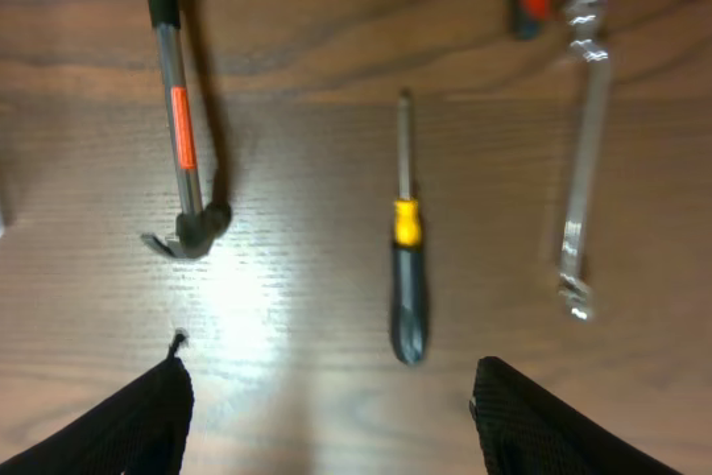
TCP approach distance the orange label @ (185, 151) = 11.5 cm
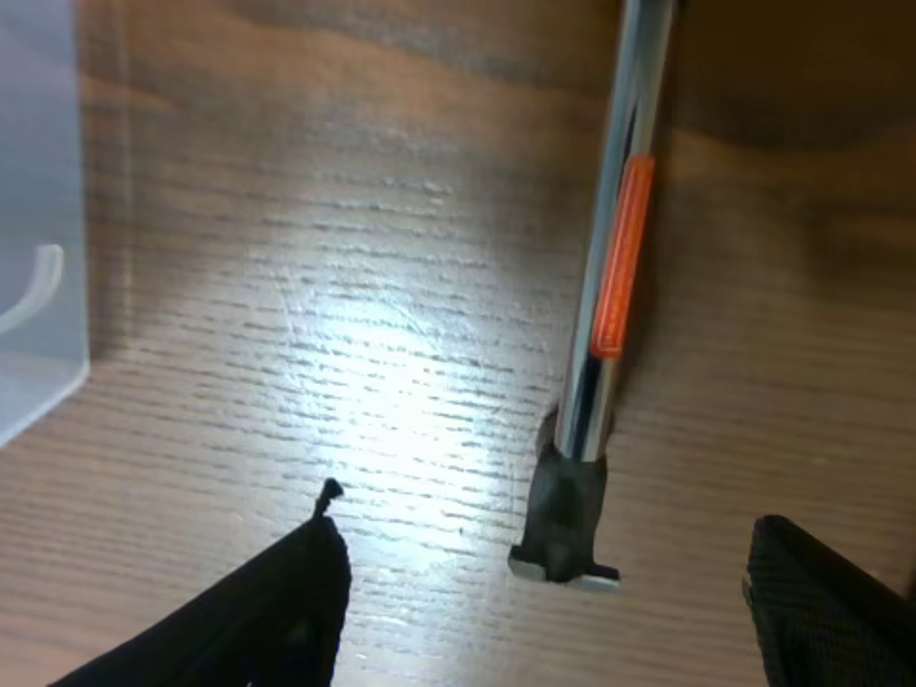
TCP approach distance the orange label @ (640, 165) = 3.3 cm
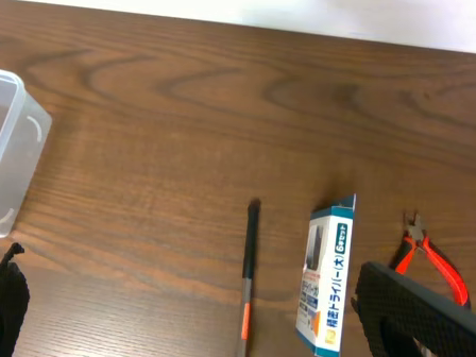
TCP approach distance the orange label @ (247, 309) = 20.4 cm
